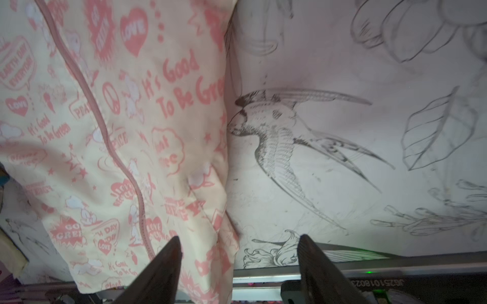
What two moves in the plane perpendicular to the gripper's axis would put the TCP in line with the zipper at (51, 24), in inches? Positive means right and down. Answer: (-8.2, -4.7)
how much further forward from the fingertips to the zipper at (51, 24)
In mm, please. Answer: 161
